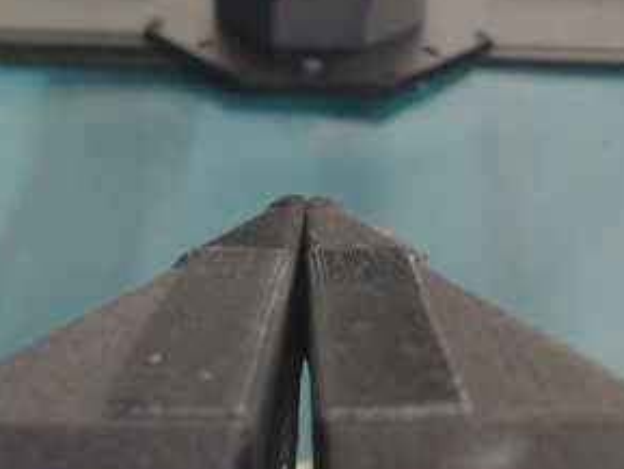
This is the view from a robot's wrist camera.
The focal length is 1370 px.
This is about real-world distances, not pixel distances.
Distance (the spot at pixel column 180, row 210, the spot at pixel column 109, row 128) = 3.8 inches.
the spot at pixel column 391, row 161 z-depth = 28.8 inches.
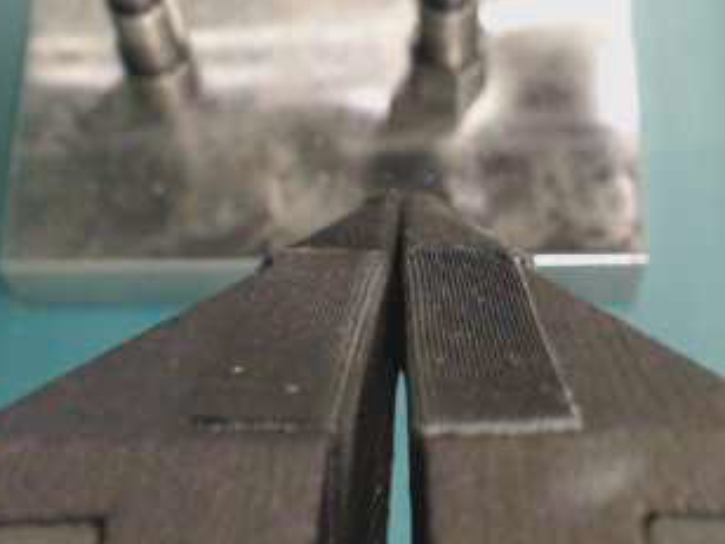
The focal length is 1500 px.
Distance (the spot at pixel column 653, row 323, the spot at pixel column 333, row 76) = 3.9 inches.
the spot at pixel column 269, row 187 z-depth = 14.0 inches.
